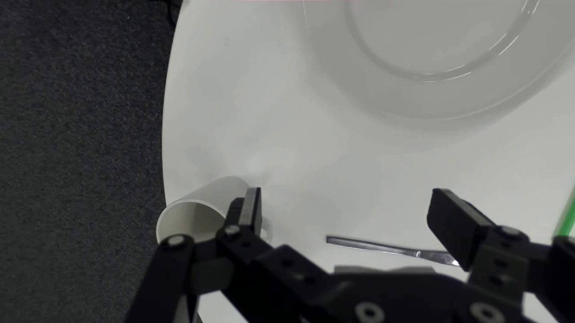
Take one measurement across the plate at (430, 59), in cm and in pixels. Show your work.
Real size ≈ 22.1 cm
Endpoints: (317, 59), (556, 59)
Size in the image = 556 - 317 = 239 px
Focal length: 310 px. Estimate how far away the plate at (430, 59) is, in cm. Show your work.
Distance = focal length × real size / size in the image = 310 × 22.1 / 239 = 28.7 cm
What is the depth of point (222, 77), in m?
0.36
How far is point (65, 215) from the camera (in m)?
1.42
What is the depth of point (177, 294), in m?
0.08
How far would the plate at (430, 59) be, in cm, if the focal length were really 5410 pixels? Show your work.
Distance = focal length × real size / size in the image = 5410 × 22.1 / 239 = 500.3 cm
